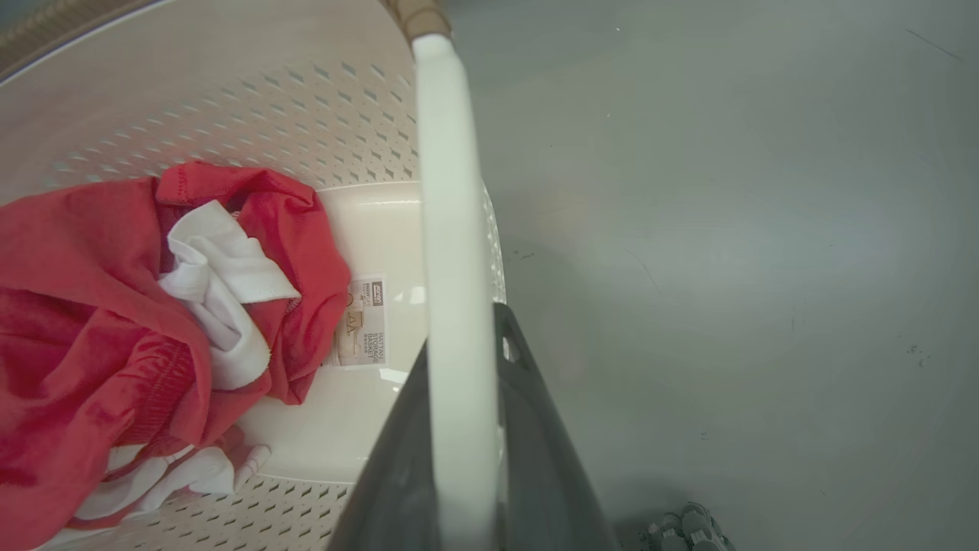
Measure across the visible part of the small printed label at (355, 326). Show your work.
Physical size ~ 5.5 cm
Edges: (355, 279), (355, 368)
Size in pixels = 368 - 279 = 89 px
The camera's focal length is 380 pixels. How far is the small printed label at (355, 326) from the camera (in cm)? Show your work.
Distance = focal length * physical size / size in pixels = 380 * 5.5 / 89 = 23.5 cm
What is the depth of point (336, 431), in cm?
23.4
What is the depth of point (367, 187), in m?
0.233
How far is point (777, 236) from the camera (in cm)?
29.6
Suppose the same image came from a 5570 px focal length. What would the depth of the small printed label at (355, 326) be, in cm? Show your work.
Distance = focal length * physical size / size in pixels = 5570 * 5.5 / 89 = 344.2 cm
